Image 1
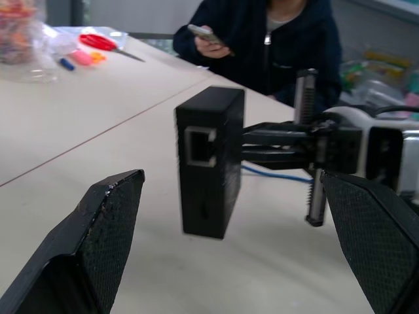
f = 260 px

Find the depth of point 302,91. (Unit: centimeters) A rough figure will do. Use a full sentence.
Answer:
From the lens, point 302,91 is about 19 cm away.
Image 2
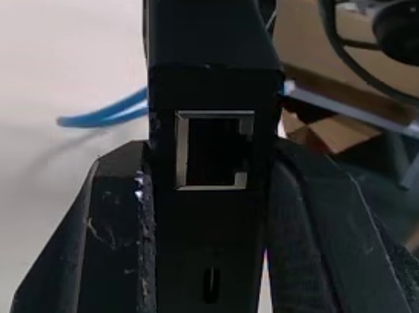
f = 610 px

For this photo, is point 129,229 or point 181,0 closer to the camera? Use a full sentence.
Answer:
In the depth comparison of point 129,229 and point 181,0, the closer one is point 129,229.
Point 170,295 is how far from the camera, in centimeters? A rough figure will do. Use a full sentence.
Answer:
The camera is separated from point 170,295 by 10 cm.
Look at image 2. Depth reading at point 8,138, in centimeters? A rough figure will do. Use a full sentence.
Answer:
The camera sees point 8,138 at a depth of 34 cm.
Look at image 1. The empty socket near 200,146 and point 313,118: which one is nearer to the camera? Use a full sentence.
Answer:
Weighing the empty socket near 200,146 against point 313,118 for camera distance, the nearer is the empty socket near 200,146.
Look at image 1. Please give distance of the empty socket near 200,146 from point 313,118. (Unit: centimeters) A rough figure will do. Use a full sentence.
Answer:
The real-world distance between the empty socket near 200,146 and point 313,118 is approximately 11 cm.
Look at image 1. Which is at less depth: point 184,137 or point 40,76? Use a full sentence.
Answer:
Between point 184,137 and point 40,76, the one that comes first in depth is point 184,137.
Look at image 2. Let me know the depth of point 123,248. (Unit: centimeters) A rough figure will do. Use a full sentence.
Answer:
In camera coordinates, point 123,248 has a depth of 7 cm.
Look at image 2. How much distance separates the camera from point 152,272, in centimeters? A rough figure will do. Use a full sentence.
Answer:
As far as I can tell, point 152,272 is 7 cm from the camera.
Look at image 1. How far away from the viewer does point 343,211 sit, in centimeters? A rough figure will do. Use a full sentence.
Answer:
Along the camera's viewing axis, point 343,211 is 9 cm out.
